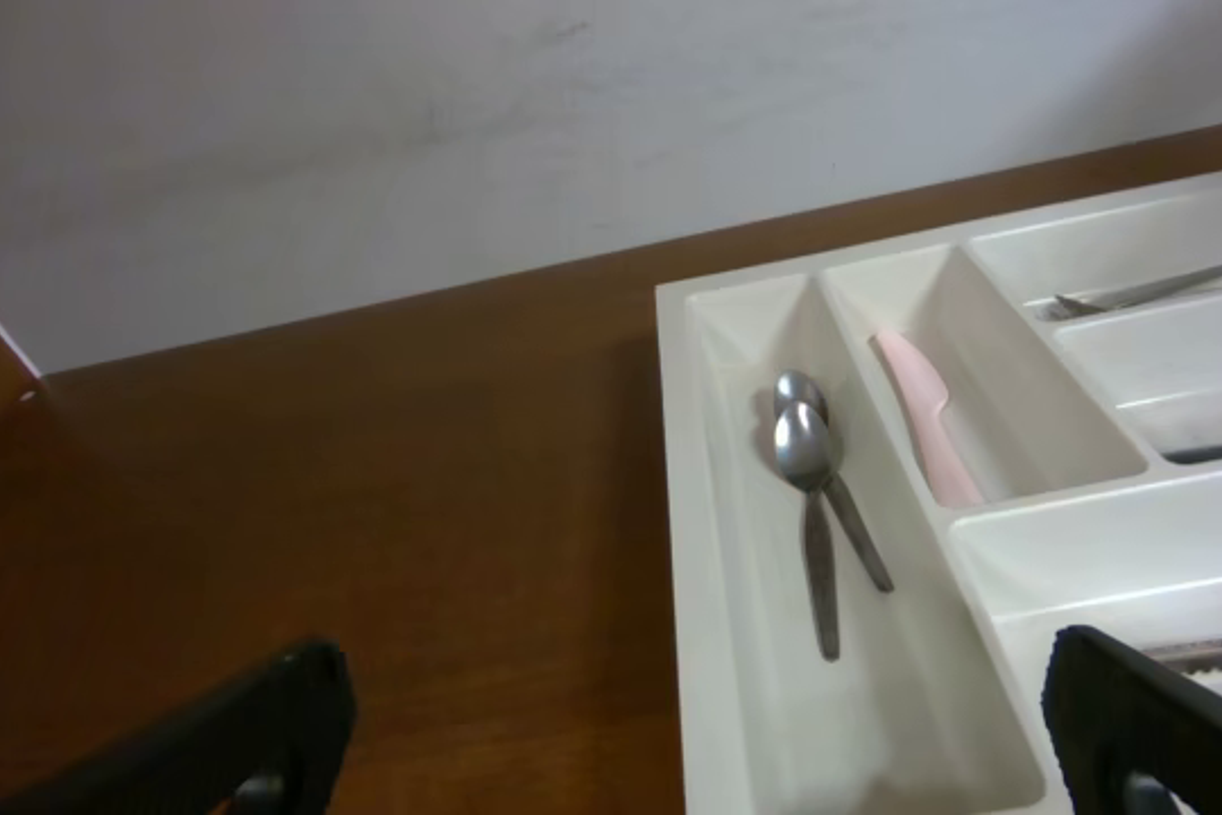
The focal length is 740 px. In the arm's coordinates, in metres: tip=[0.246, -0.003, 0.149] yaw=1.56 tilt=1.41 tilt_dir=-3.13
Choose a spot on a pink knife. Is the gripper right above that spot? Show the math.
Pink knife: at (919, 383)
Going straight down, the gripper lands: below the picture
Offset right in the picture: about 0.089 m
Offset up in the picture: about 0.266 m
Picture right, in the arm's axes = (cos(yaw), sin(yaw)) = (cos(1.56), sin(1.56)) = (0.011, 1.000)
Picture up, in the arm's axes = (-sin(yaw), cos(yaw)) = (-1.000, 0.011)
Move = offset right * picture right + offset up * picture up = 0.089 * (0.011, 1.000) + 0.266 * (-1.000, 0.011) = (-0.265, 0.092) m
Target = tip + move = (0.246, -0.003) + (-0.265, 0.092) = (-0.019, 0.089) m
Length of the move = sqrt((-0.265)^2 + 0.092^2) = 0.281 m
Lined up (within 0.02 m)? 0.281 >= 0.02, so no
